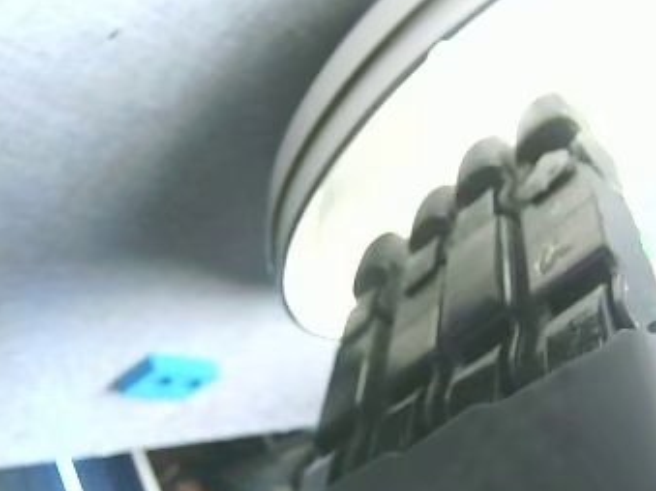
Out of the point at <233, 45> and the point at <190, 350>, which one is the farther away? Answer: The point at <190, 350>
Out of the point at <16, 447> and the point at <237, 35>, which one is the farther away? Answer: The point at <16, 447>
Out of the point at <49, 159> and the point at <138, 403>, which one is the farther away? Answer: The point at <138, 403>
